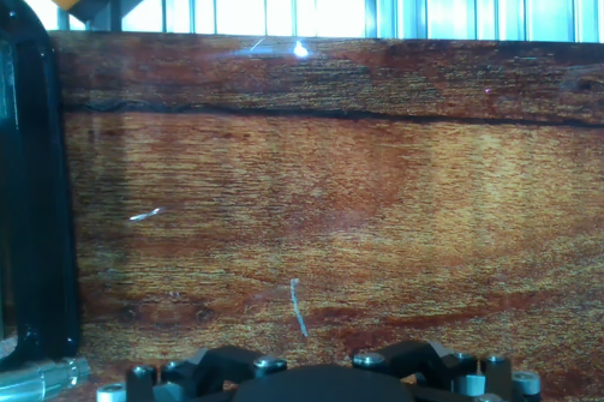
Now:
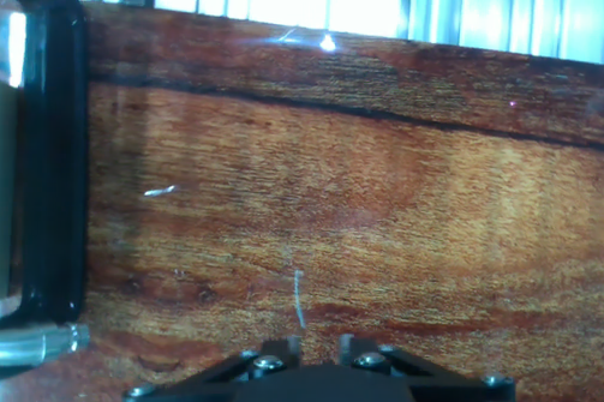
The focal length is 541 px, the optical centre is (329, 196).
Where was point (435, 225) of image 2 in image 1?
[422, 217]
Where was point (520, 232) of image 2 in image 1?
[507, 215]
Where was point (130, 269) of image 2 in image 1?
[124, 296]
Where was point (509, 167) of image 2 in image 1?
[489, 152]
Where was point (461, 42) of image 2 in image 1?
[429, 35]
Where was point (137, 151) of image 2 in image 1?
[118, 177]
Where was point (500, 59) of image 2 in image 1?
[468, 48]
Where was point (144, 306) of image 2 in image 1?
[142, 332]
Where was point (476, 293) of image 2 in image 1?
[470, 280]
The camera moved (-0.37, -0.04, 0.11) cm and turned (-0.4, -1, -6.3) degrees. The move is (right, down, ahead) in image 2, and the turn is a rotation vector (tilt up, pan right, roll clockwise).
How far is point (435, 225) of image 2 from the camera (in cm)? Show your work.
Same point in image 1: (422, 217)
Lens distortion: small
Corrected for the turn = (422, 217) rotated by (0.4, 1, 6.3) degrees = (429, 224)
Parallax in x = 429 - 435 = -6 px, too small to triangulate
Estimated depth ≈ 42.6 cm
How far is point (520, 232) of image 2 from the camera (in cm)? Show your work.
Same point in image 1: (507, 215)
Lens distortion: small
Corrected for the turn = (507, 215) rotated by (0.4, 1, 6.3) degrees = (514, 231)
Parallax in x = 514 - 520 = -6 px, too small to triangulate
Estimated depth ≈ 42.7 cm
